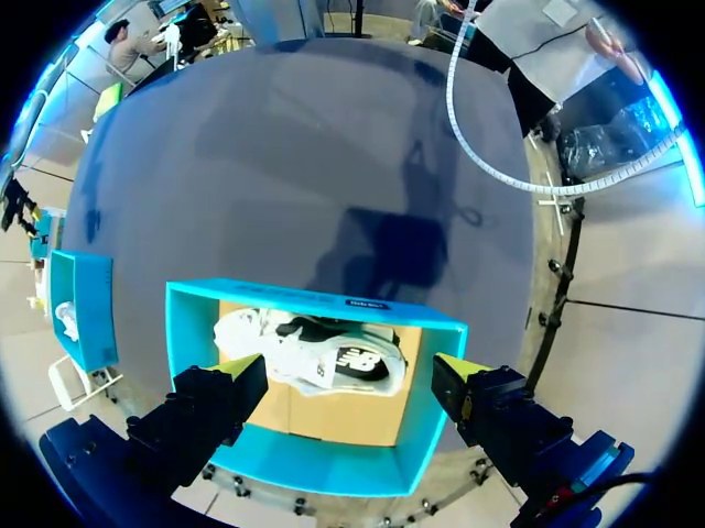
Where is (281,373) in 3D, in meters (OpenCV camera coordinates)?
(-0.089, 0.134, 0.269)

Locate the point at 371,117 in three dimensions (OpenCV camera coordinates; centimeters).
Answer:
(4.0, -29.0, 37.5)

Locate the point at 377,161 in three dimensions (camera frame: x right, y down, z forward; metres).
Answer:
(0.046, -0.189, 0.374)

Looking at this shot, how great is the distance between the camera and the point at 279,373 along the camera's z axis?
0.883ft

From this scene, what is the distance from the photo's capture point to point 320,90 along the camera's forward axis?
37.6 centimetres

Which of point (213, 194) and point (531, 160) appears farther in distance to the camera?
point (531, 160)

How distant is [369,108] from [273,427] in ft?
2.139

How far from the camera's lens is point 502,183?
1.224 ft

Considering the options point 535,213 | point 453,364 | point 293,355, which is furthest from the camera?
point 535,213

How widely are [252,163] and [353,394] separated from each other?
0.455 m

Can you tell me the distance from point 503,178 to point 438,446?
57.2cm

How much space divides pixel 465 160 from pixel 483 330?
0.324 metres

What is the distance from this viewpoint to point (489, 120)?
37.5 centimetres

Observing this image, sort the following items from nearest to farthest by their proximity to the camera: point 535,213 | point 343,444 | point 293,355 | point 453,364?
point 453,364 < point 293,355 < point 343,444 < point 535,213

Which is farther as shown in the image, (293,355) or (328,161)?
(328,161)

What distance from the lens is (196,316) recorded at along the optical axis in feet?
0.979

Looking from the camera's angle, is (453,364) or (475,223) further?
(475,223)

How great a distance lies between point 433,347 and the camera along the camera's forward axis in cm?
31.1

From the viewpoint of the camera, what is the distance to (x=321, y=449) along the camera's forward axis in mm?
333

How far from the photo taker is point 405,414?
35.8 cm

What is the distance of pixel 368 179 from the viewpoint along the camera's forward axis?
373 mm

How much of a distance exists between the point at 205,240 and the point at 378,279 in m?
0.324

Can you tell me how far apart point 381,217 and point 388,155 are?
4.61 inches
